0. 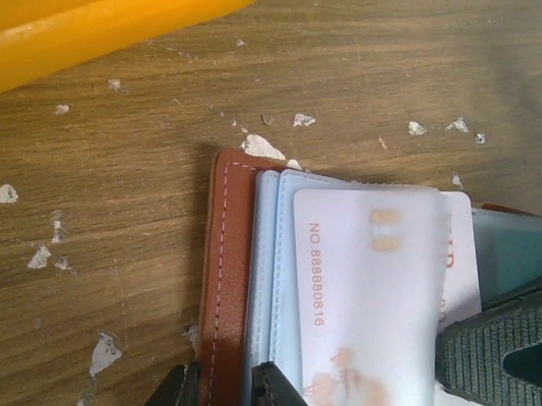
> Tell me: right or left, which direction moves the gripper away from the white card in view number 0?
left
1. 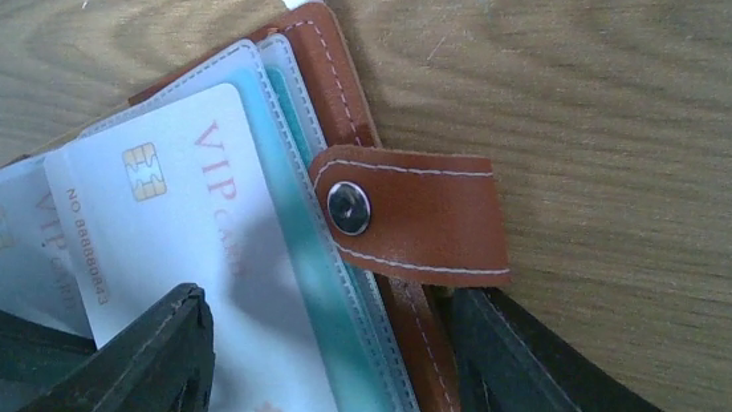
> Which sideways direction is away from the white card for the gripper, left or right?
right
